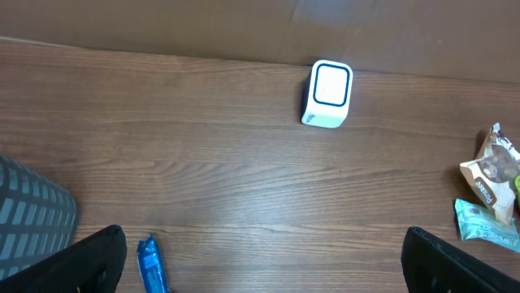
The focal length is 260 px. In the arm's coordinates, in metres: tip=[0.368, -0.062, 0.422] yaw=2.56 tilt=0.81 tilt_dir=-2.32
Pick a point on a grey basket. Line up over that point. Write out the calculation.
Grey basket: at (38, 210)
Going straight down, the gripper lands at: (222, 241)
Error right in the picture ≈ -0.239 m
Error up in the picture ≈ 0.034 m
Picture right, in the arm's axes = (cos(yaw), sin(yaw)) = (cos(2.56), sin(2.56)) = (-0.836, 0.549)
Picture up, in the arm's axes = (-sin(yaw), cos(yaw)) = (-0.549, -0.836)
Move = error right × picture right + error up × picture up = -0.239 × (-0.836, 0.549) + 0.034 × (-0.549, -0.836) = (0.181, -0.160) m
Goal = tip + move = (0.368, -0.062) + (0.181, -0.160) = (0.549, -0.222) m
Distance to move = √(0.181² + (-0.160)²) = 0.242 m
Already lined up (within 0.02 m)? 0.242 ≥ 0.02, so no
